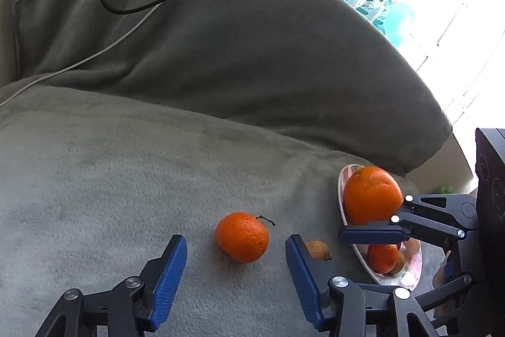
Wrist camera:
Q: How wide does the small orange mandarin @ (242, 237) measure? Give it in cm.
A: 3.7 cm
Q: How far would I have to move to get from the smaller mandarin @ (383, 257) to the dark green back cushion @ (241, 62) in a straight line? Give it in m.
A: 0.260 m
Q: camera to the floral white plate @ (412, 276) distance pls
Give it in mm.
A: 189 mm
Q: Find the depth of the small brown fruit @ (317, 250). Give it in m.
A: 0.164 m
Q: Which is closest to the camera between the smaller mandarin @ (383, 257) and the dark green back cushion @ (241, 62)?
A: The smaller mandarin
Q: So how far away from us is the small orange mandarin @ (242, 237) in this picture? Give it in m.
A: 0.137 m
